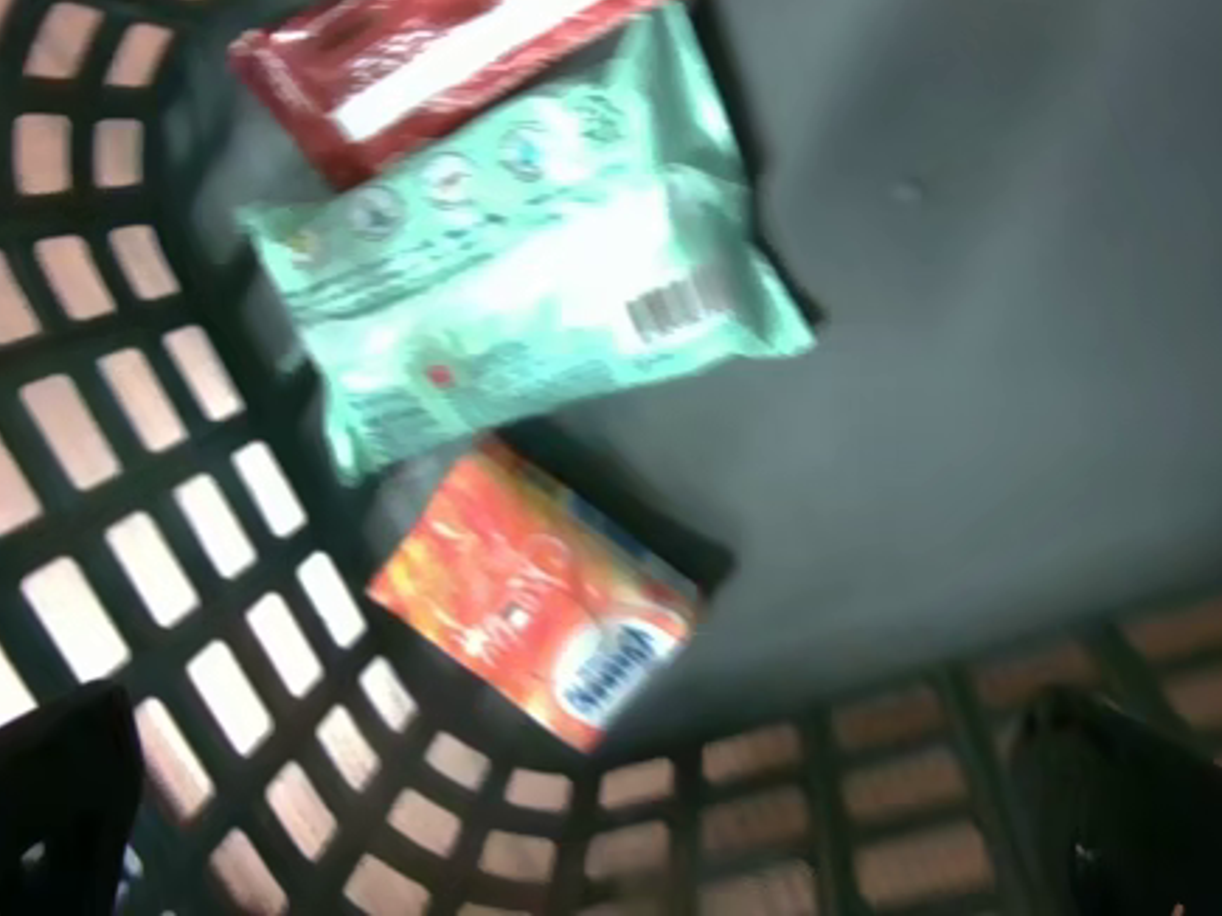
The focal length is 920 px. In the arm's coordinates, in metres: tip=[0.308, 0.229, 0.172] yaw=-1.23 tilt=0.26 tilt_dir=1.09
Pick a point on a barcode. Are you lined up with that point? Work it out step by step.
Barcode: at (684, 302)
Going straight down, the gripper lands at: (667, 391)
Offset right in the picture ~ 0.004 m
Offset up in the picture ~ 0.027 m
Picture right, in the arm's axes = (cos(yaw), sin(yaw)) = (cos(-1.23), sin(-1.23)) = (0.334, -0.942)
Picture up, in the arm's axes = (-sin(yaw), cos(yaw)) = (0.942, 0.334)
Move = offset right * picture right + offset up * picture up = 0.004 * (0.334, -0.942) + 0.027 * (0.942, 0.334) = (0.027, 0.005) m
Goal = tip + move = (0.308, 0.229) + (0.027, 0.005) = (0.335, 0.234) m
Distance to move = sqrt(0.027**2 + 0.005**2) = 0.027 m
Lined up (within 0.02 m)? 0.027 >= 0.02, so no
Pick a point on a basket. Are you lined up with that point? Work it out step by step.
Basket: at (9, 507)
Going straight down, the gripper lands at: (667, 391)
Offset right in the picture ~ -0.124 m
Offset up in the picture ~ -0.010 m
Picture right, in the arm's axes = (cos(yaw), sin(yaw)) = (cos(-1.23), sin(-1.23)) = (0.334, -0.942)
Picture up, in the arm's axes = (-sin(yaw), cos(yaw)) = (0.942, 0.334)
Move = offset right * picture right + offset up * picture up = -0.124 * (0.334, -0.942) + (-0.010) * (0.942, 0.334) = (-0.051, 0.113) m
Goal = tip + move = (0.308, 0.229) + (-0.051, 0.113) = (0.257, 0.342) m
Distance to move = sqrt((-0.051)**2 + 0.113**2) = 0.124 m
Lined up (within 0.02 m)? 0.124 >= 0.02, so no
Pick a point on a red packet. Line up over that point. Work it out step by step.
Red packet: at (521, 580)
Going straight down, the gripper lands at: (667, 391)
Offset right in the picture ~ -0.033 m
Offset up in the picture ~ -0.046 m
Picture right, in the arm's axes = (cos(yaw), sin(yaw)) = (cos(-1.23), sin(-1.23)) = (0.334, -0.942)
Picture up, in the arm's axes = (-sin(yaw), cos(yaw)) = (0.942, 0.334)
Move = offset right * picture right + offset up * picture up = -0.033 * (0.334, -0.942) + (-0.046) * (0.942, 0.334) = (-0.054, 0.016) m
Goal = tip + move = (0.308, 0.229) + (-0.054, 0.016) = (0.254, 0.245) m
Distance to move = sqrt((-0.054)**2 + 0.016**2) = 0.056 m
Lined up before the move (within 0.02 m)? 0.056 >= 0.02, so no
